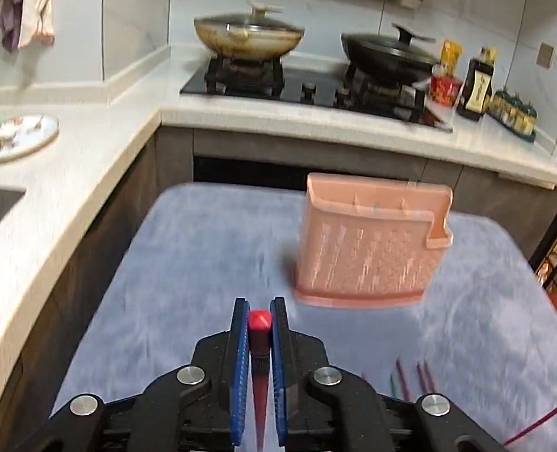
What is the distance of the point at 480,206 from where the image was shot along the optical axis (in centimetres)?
93.5

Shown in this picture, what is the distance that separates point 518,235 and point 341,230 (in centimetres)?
102.3

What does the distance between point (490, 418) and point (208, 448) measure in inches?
15.59

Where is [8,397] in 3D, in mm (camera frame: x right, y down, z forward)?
(-267, 177, 240)

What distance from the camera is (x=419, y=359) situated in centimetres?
37.4

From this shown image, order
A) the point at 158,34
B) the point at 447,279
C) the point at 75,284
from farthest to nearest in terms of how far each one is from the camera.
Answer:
the point at 158,34
the point at 447,279
the point at 75,284

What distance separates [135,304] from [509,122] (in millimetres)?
1378

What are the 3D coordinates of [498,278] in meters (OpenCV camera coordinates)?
(0.372, 0.091, 0.502)

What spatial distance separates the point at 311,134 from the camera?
2.576ft

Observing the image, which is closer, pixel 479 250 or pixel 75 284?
pixel 75 284

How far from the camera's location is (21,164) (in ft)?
1.556

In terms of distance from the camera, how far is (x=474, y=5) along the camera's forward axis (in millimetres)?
1047

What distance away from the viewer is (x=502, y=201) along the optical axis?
3.038 feet

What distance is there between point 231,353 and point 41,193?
1.573 feet

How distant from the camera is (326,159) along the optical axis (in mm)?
839

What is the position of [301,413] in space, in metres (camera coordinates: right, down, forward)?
(0.005, 0.041, 0.068)

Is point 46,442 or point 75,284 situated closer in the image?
point 46,442

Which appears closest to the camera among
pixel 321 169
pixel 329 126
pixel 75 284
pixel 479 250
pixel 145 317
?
pixel 145 317

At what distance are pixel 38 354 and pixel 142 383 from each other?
0.155 m

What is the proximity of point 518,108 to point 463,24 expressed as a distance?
406 millimetres

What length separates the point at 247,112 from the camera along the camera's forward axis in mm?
762

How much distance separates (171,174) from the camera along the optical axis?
0.854m

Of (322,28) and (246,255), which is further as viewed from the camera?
(322,28)
